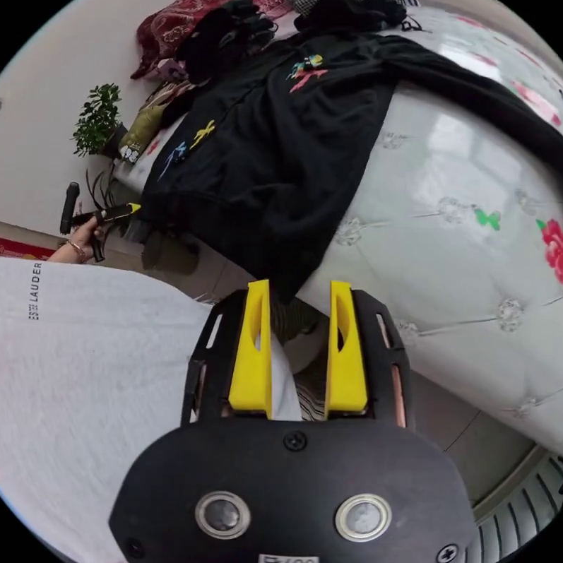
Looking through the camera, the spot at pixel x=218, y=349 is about 3.0 inches away.
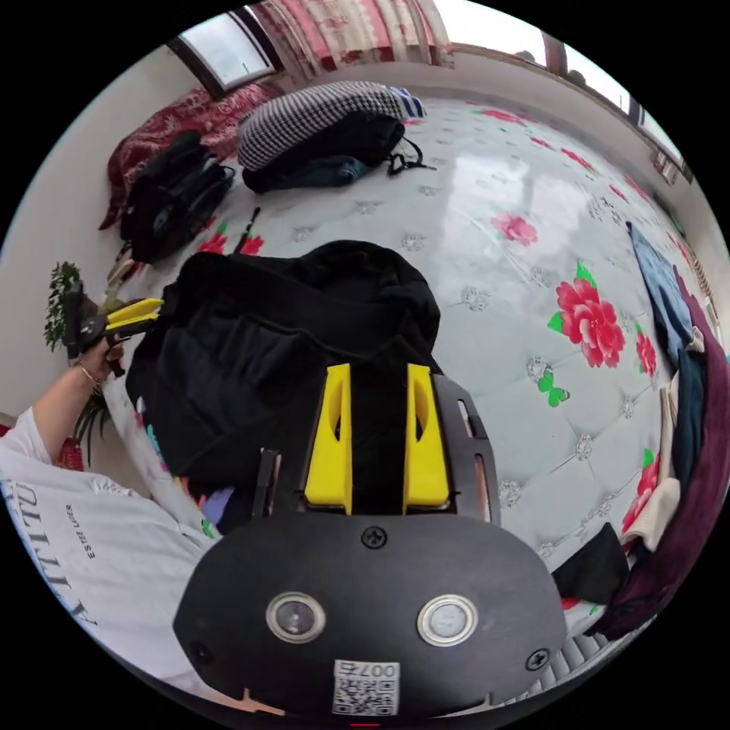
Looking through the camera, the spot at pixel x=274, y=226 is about 15.4 inches away.
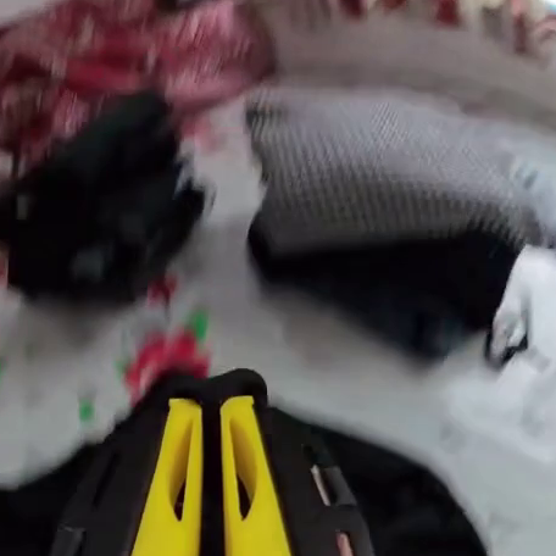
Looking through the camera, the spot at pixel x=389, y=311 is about 19.3 inches away.
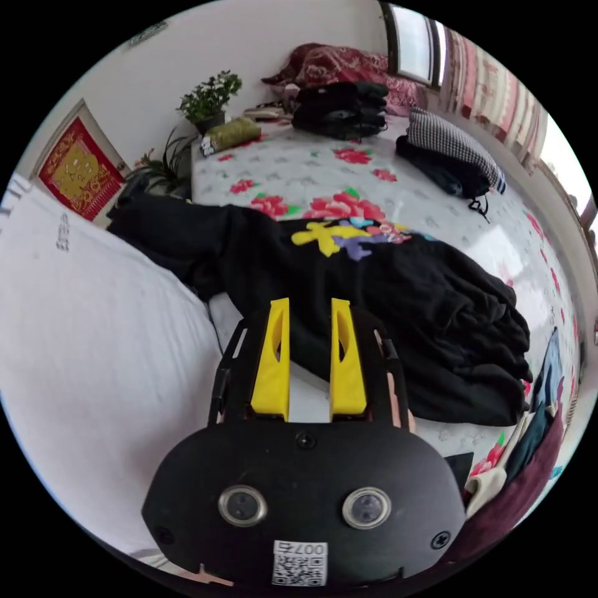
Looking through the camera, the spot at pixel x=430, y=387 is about 9.1 inches away.
